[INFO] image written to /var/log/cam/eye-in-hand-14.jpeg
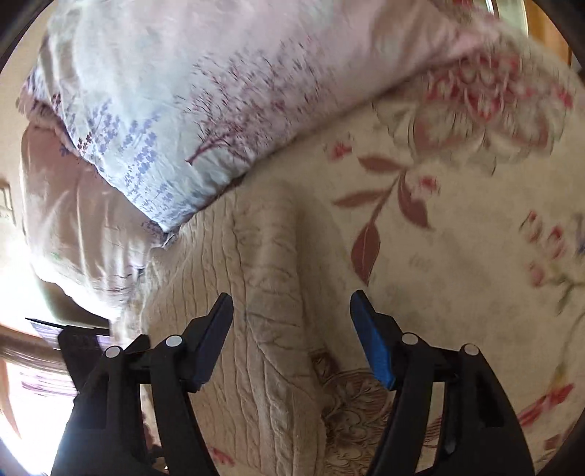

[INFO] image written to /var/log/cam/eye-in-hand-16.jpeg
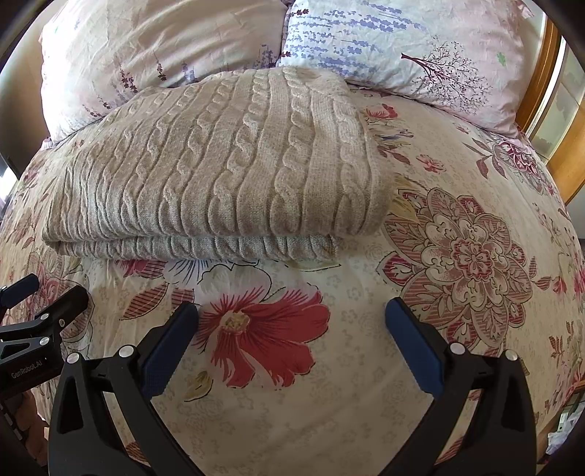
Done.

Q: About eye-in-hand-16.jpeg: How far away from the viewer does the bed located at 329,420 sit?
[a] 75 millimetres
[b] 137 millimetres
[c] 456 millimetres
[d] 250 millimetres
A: a
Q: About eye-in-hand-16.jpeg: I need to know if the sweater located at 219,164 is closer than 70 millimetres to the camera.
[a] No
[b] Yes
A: a
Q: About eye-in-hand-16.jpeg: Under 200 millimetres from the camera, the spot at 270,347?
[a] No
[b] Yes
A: b
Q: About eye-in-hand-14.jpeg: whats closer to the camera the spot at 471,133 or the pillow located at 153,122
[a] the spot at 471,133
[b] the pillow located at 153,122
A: a
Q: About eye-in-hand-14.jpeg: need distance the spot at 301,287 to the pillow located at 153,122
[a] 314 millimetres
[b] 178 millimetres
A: b
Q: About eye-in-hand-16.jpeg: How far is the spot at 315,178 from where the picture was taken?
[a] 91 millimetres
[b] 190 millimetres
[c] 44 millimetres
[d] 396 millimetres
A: a
